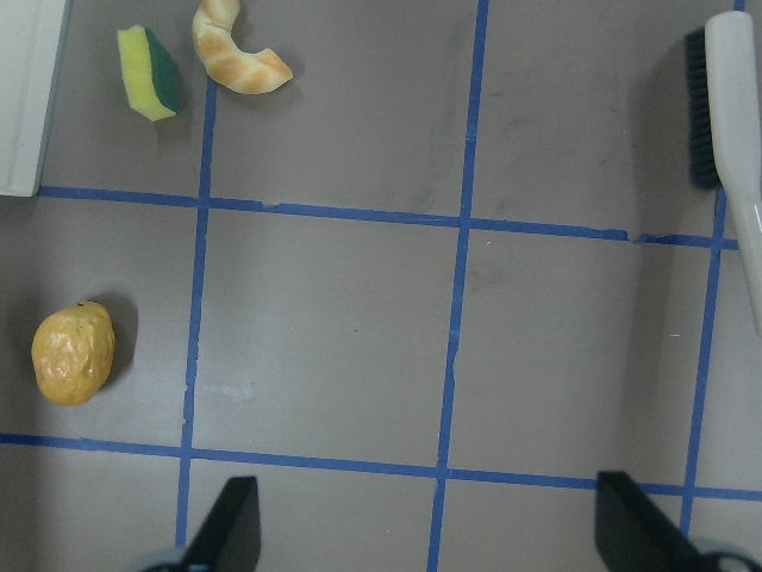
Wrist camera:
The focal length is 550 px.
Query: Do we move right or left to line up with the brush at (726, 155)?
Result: Right
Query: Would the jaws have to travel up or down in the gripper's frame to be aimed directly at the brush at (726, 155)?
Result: Up
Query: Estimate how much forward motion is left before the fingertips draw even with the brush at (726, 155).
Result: About 316 mm
